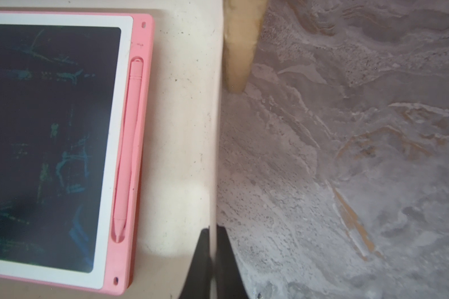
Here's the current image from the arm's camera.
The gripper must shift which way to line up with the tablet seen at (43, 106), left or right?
left
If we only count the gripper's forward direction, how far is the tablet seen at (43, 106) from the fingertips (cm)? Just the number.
6.6
